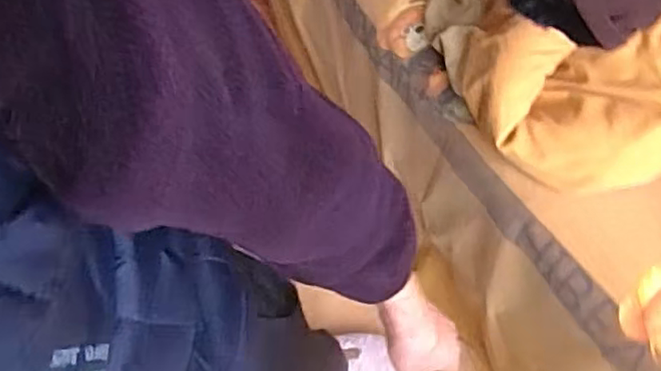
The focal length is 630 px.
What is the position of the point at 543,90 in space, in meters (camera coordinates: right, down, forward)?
(0.310, -0.136, 0.874)

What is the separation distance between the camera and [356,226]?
0.391 metres

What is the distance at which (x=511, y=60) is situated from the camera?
2.768 ft

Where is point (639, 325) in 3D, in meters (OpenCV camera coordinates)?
(0.390, 0.178, 0.768)

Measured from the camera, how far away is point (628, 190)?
0.823m

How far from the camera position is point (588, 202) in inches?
33.07

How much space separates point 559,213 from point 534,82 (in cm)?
18.5

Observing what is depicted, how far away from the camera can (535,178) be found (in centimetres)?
87.3

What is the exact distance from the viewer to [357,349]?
123.3 centimetres

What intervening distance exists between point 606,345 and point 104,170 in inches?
30.68

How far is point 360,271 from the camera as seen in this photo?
460 mm

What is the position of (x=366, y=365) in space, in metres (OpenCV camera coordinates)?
(0.078, 0.323, 1.235)

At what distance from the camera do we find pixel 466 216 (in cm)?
103.7

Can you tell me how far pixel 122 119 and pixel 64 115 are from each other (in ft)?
0.040

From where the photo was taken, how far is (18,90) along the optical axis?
0.154m
